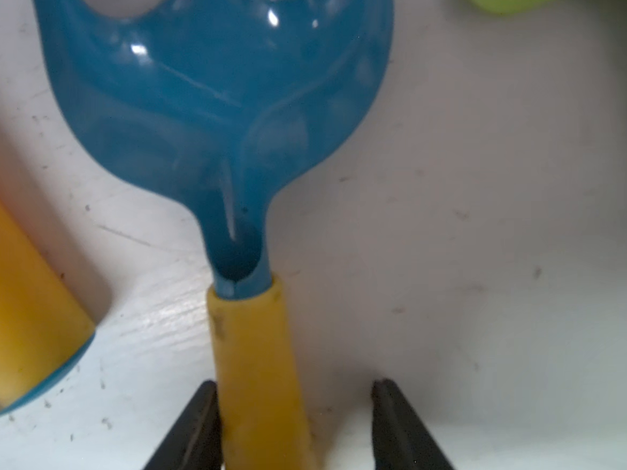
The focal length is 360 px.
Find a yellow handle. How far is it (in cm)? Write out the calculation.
Location: (268, 449)
Edges: (219, 406), (301, 396)
Apparent span = √((301 - 219)² + (406 - 396)²) = 83 px
Real span ≈ 1.9 cm
Distance from the camera = focal length × real span / apparent span = 360 × 1.9 / 83 = 8.2 cm
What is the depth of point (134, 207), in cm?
8.8
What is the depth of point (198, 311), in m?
0.10
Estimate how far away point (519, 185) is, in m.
0.08
